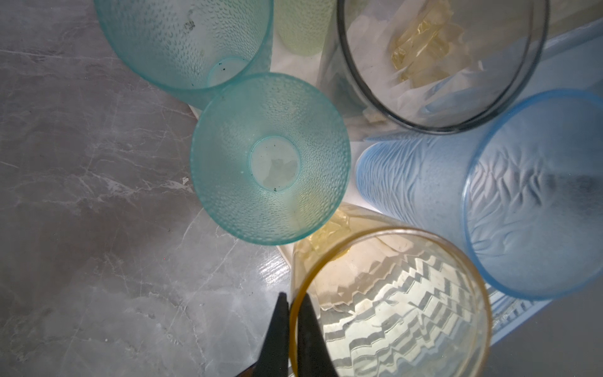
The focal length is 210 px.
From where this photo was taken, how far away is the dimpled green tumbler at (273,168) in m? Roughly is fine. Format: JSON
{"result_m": 0.22}
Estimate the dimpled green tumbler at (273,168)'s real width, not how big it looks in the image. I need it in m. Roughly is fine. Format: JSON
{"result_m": 0.08}
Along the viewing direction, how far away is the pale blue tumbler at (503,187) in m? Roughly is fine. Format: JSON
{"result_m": 0.14}
